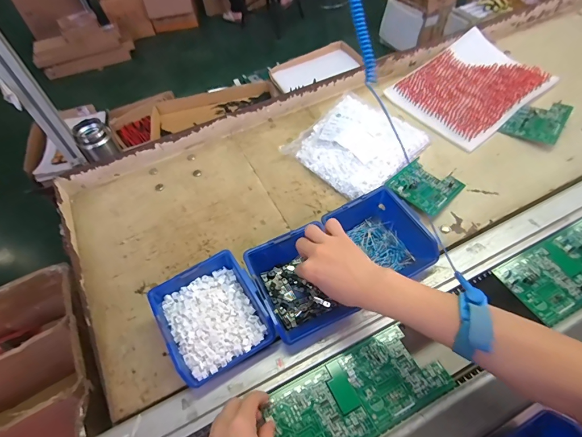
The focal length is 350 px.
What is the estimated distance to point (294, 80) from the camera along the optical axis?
913mm

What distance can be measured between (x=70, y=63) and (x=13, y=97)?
1823 mm

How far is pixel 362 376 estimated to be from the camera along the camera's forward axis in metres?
0.43

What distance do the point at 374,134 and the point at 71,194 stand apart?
0.54 metres

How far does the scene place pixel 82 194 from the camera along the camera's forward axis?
0.61 m

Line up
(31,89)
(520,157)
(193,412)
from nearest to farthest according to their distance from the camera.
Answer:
(193,412), (520,157), (31,89)

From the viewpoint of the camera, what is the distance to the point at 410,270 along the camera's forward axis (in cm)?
50.4

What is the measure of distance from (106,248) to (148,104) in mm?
914

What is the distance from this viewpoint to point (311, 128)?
66.2 centimetres

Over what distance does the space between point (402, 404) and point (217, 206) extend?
1.275 feet

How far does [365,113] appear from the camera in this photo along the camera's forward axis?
2.155 ft

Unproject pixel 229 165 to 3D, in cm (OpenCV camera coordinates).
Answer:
(-11.1, -9.7, 63.9)

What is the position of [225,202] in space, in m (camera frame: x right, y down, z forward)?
(-0.110, -0.026, 0.594)

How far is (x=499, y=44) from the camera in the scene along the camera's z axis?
0.82 meters

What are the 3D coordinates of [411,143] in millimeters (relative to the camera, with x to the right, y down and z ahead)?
(213, -133, 623)

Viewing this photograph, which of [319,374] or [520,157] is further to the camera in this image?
[520,157]

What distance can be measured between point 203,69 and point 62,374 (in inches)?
71.55

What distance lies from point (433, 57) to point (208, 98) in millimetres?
546

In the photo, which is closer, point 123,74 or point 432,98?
point 432,98

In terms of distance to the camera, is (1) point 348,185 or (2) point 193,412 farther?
(1) point 348,185

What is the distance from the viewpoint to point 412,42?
2053mm

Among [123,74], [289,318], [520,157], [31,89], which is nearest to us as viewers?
[289,318]

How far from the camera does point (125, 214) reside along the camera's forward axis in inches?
23.15
